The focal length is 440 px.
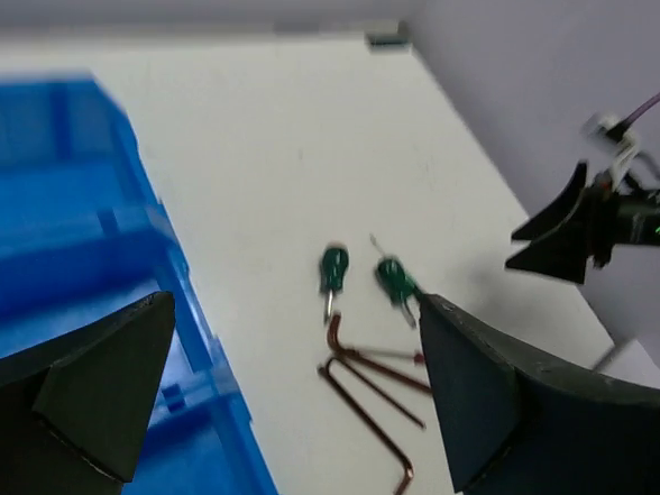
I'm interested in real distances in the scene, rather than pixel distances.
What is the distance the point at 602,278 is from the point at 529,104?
1.122 ft

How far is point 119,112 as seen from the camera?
447 millimetres

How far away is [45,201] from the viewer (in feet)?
1.430

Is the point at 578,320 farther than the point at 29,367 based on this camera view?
Yes

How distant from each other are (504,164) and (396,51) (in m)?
0.306

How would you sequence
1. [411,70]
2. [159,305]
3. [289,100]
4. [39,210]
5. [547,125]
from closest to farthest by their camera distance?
[159,305]
[39,210]
[289,100]
[547,125]
[411,70]

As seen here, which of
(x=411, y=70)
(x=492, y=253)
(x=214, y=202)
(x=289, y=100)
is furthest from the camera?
(x=411, y=70)

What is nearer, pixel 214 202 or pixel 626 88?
pixel 214 202

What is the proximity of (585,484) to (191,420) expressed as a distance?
40.5 centimetres

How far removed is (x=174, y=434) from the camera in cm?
39.7

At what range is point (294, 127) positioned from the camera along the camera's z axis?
0.648m

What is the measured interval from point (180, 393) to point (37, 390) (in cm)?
26.2

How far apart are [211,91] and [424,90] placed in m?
0.428

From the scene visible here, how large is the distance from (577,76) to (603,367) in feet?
1.570

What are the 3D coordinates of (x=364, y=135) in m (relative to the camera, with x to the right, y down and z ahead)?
(0.054, -0.179, 0.710)

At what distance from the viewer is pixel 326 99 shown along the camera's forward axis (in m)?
0.708

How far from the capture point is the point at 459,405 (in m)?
0.108

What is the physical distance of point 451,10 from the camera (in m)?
0.877

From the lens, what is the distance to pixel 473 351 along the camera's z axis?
0.323 feet

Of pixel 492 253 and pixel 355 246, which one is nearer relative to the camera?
pixel 355 246

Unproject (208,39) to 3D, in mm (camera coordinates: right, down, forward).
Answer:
(-182, -311, 652)

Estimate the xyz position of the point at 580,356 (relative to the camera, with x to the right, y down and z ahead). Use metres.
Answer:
(0.395, 0.172, 0.704)

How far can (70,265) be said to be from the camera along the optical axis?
14.23 inches
